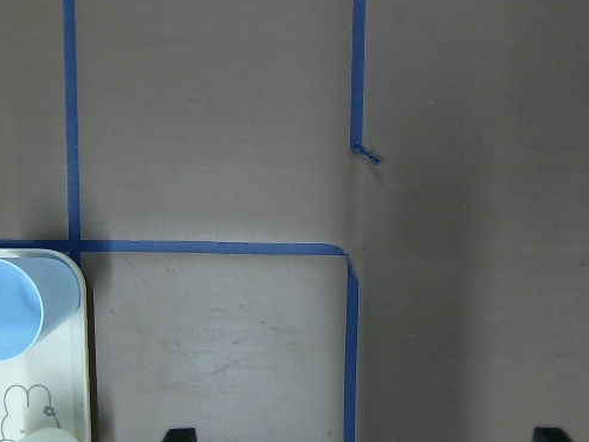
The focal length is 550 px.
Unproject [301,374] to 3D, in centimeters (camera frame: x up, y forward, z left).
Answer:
(-13.4, 47.6, -0.6)

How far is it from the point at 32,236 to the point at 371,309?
0.301 metres

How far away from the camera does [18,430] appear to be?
0.500 meters

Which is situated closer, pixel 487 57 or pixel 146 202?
pixel 487 57

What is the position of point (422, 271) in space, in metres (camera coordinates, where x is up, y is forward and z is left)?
(-0.043, 0.463, -0.110)

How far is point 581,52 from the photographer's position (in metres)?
0.443

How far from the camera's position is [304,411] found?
47.8cm

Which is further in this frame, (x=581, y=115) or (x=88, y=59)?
(x=88, y=59)

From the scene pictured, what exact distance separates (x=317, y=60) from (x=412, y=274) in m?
0.196

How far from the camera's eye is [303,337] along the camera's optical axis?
18.66 inches

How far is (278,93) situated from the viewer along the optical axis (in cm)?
46.4

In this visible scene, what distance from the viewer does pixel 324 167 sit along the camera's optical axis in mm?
464

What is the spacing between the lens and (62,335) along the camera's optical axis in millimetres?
491

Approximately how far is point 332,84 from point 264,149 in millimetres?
79

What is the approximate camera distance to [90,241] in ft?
1.592

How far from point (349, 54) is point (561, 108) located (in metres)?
0.181

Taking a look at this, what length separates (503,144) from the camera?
1.481 ft

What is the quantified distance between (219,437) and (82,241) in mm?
210

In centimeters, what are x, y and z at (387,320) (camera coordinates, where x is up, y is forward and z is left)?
(-8.6, 46.7, -8.0)

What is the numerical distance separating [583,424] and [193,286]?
0.362 m
